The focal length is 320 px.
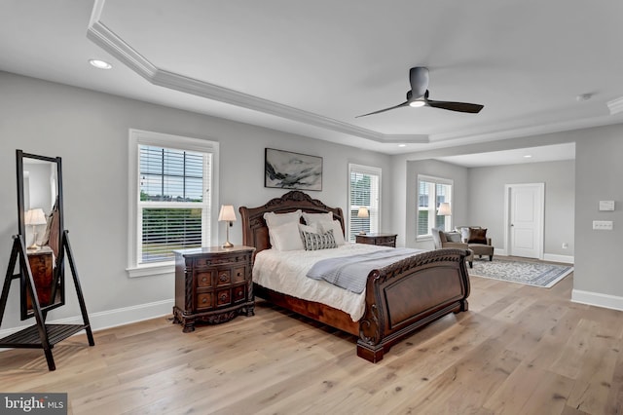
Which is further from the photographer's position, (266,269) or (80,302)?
(266,269)

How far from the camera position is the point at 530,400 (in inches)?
86.5

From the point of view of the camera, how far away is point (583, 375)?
252 centimetres

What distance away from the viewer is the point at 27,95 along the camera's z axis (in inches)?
116

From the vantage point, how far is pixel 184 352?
2.87 meters

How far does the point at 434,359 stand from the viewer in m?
2.77

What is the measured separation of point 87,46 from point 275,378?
2905mm

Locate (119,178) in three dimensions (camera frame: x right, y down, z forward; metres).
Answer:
(-2.09, -0.31, 3.47)

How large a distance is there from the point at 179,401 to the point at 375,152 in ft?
17.9

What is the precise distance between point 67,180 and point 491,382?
164 inches

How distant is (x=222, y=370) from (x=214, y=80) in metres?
2.74

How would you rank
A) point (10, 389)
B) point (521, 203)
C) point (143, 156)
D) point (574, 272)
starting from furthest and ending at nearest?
point (521, 203) → point (574, 272) → point (143, 156) → point (10, 389)

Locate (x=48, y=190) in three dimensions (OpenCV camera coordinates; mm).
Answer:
(-2373, -154, 2887)

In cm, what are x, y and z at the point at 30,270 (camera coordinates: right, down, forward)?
(-232, 52, 264)

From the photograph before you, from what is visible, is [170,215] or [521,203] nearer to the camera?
[170,215]

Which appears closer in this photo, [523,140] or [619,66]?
[619,66]

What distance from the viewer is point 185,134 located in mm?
3936

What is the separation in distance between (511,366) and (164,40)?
3860 millimetres

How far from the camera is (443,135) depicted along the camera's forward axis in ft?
18.2

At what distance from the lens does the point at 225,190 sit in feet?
14.1

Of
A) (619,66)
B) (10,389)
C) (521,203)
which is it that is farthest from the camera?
(521,203)

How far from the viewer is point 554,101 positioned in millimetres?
3844

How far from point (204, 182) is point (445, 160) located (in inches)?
248
